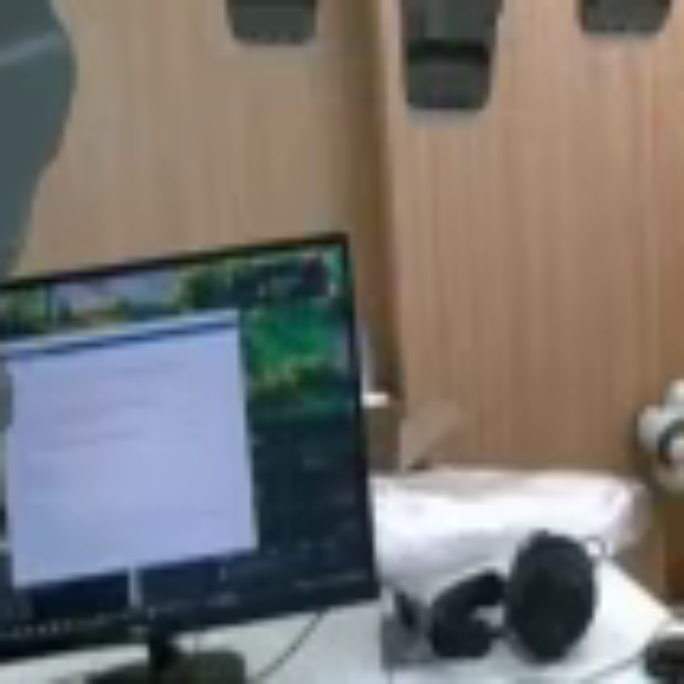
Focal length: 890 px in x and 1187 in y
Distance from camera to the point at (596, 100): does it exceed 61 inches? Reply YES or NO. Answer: YES
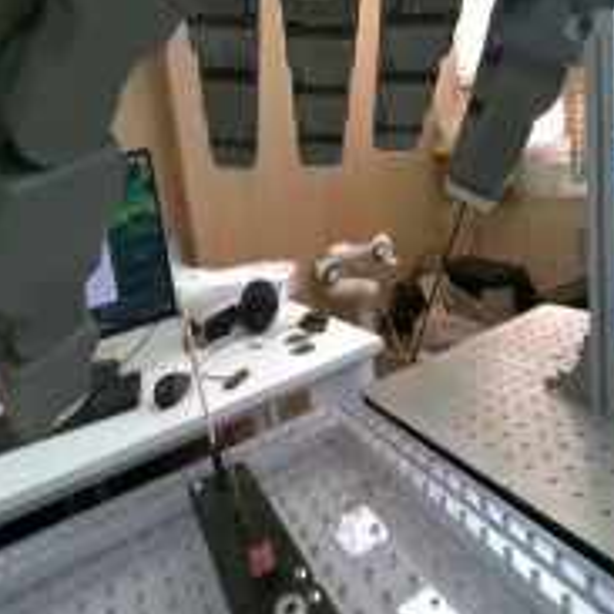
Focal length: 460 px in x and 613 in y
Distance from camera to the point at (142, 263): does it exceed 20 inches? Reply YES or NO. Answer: YES
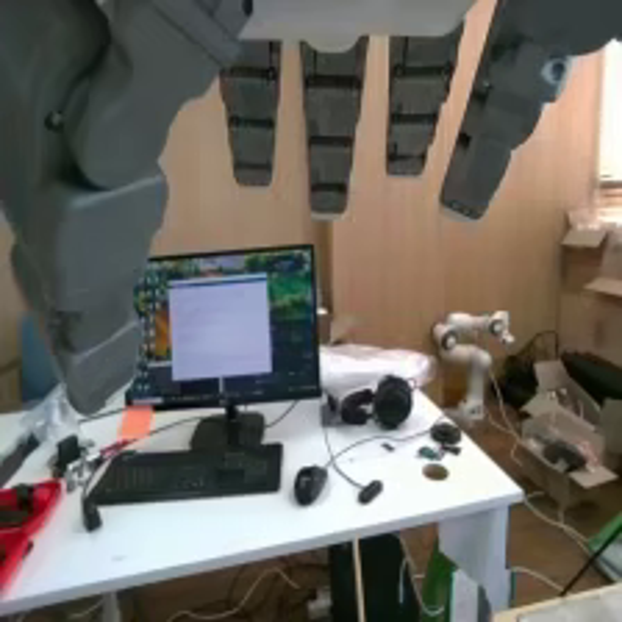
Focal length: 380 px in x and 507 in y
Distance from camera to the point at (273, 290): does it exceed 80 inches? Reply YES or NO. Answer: NO
